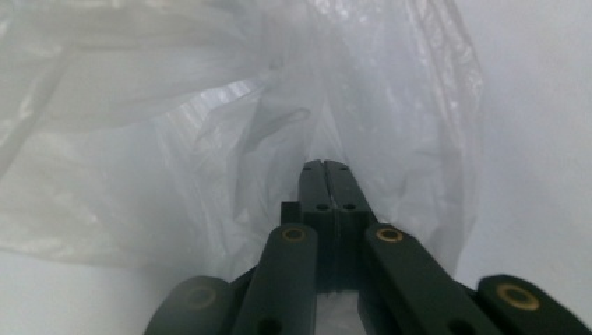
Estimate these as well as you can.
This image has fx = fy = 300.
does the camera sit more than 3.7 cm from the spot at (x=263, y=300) Yes
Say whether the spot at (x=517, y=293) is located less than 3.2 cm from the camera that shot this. No
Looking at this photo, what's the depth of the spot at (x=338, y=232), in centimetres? 7.8
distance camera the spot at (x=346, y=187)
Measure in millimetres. 89
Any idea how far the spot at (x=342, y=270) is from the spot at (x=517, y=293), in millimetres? 37
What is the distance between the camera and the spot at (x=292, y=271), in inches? 2.3
